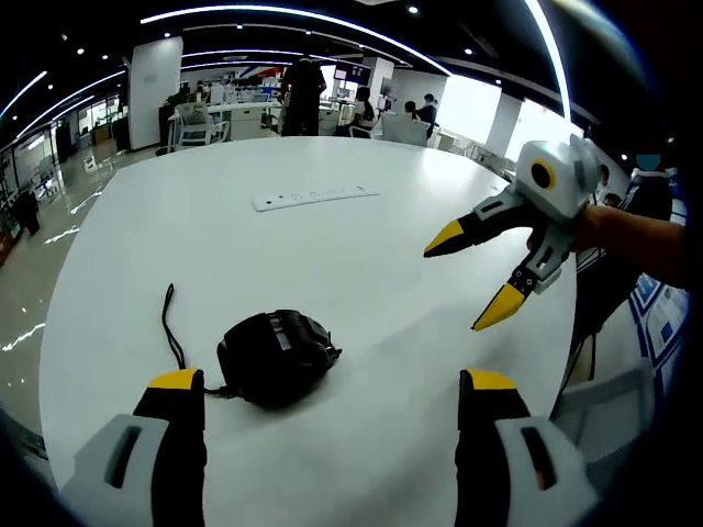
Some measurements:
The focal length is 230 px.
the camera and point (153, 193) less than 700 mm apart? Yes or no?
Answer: yes
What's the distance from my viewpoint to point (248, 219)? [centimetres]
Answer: roughly 36.9 cm
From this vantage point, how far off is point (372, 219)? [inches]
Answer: roughly 17.3 in
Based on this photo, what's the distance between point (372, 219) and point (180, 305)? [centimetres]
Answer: roughly 35.7 cm
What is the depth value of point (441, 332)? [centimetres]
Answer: roughly 26.6 cm
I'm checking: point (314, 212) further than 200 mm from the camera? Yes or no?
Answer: yes
